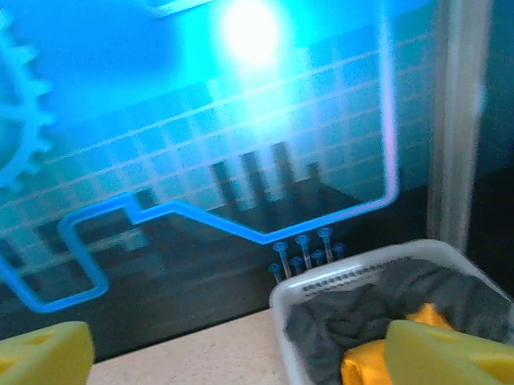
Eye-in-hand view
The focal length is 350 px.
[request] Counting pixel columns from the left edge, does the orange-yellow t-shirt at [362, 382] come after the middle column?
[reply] Yes
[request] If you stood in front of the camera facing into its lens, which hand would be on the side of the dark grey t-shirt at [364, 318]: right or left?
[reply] Left
